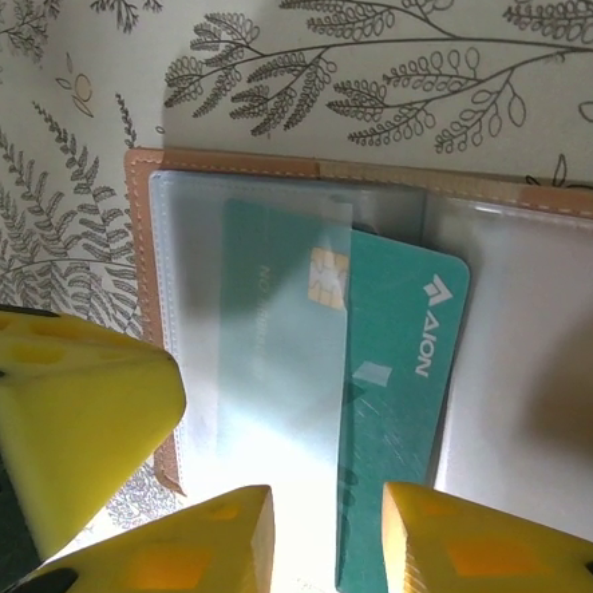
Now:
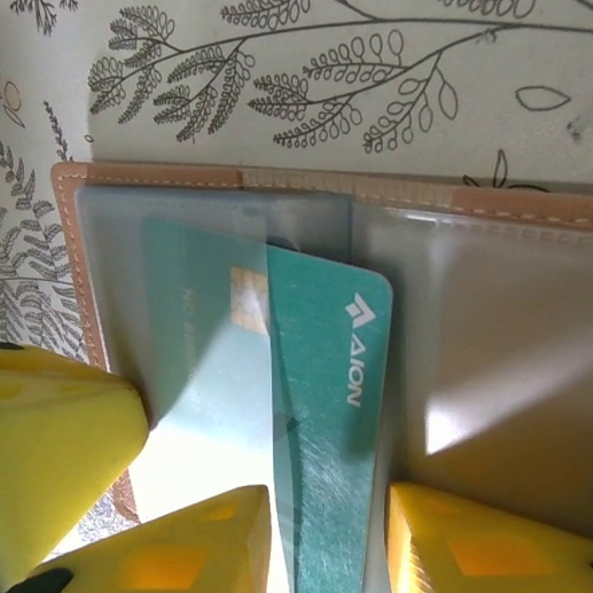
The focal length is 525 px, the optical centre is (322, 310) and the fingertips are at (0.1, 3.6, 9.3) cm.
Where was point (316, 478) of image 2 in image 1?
[375, 442]
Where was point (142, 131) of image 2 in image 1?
[216, 125]
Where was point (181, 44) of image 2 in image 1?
[264, 49]
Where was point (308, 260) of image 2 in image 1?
[391, 244]
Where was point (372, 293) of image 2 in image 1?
[451, 275]
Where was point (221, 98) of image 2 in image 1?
[300, 98]
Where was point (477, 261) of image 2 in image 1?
[537, 250]
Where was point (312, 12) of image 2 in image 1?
[396, 28]
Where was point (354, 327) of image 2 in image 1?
[429, 305]
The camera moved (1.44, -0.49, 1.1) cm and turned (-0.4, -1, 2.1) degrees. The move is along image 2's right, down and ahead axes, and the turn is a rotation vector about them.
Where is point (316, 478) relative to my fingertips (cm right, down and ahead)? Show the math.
Same point in image 1: (375, 442)
Lens distortion: small
With the camera's turn undone = (375, 442) rotated by (0.4, 1, -2.1) degrees = (389, 436)
Disparity in x = 389 - 316 = 73 px
Pixels from centre = 389 - 322 = 67 px
Depth = (focal length × move right - pixels from centre × move ahead) / disparity = (525 × 1.44 - 67 × 1.1) / 73 = (756 - 73.7) / 73 = 682.3 / 73 = 9.3 cm
Right of the camera = (x - centre x) × depth / focal length = (316 - 322) × 9.3 / 525 = -0.1 cm
Down from the camera = (y - centre y) × depth / focal length = (478 - 310) × 9.3 / 525 = 3.0 cm
From the fingertips = (right, down, depth) - fingertips = (-0.1, 3.0, 9.3) - (0.1, 3.6, 9.3) = (-0.2, -0.6, 0.0) cm
Between the fingers? yes
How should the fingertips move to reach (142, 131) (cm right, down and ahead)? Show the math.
Same point in image 1: (216, 125)
Lens distortion: small
With the camera's turn undone = (216, 125) rotated by (0.4, 1, -2.1) degrees = (218, 125)
Disparity in x = 218 - 142 = 76 px
Pixels from centre = 218 - 322 = -104 px
Depth = (focal length × move right - pixels from centre × move ahead) / disparity = (525 × 1.44 - (-104) × 1.1) / 76 = (756 - (-114.4)) / 76 = 870.4 / 76 = 11.5 cm
Right of the camera = (x - centre x) × depth / focal length = (142 - 322) × 11.5 / 525 = -3.9 cm
Down from the camera = (y - centre y) × depth / focal length = (131 - 310) × 11.5 / 525 = -3.9 cm
From the fingertips = (right, down, depth) - fingertips = (-3.9, -3.9, 11.5) - (0.1, 3.6, 9.3) = (-4.0, -7.5, 2.2) cm
Between the fingers? no
